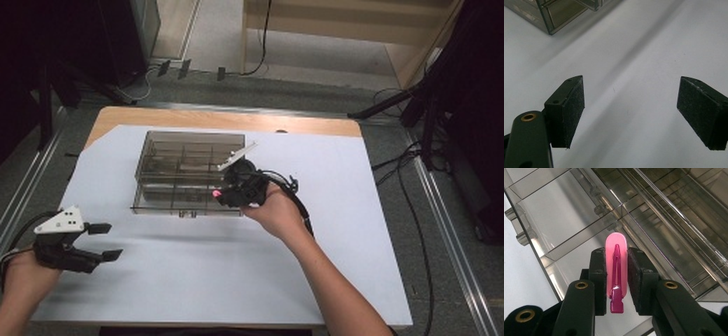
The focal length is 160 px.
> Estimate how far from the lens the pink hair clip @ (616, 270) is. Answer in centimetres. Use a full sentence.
The photo places the pink hair clip @ (616, 270) at a depth of 9.7 cm.
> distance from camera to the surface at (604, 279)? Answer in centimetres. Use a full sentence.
The depth of the surface at (604, 279) is 7.7 cm.
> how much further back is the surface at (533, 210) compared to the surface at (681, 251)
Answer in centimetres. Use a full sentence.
From the camera, the surface at (533, 210) is more distant than the surface at (681, 251) by 2.8 cm.
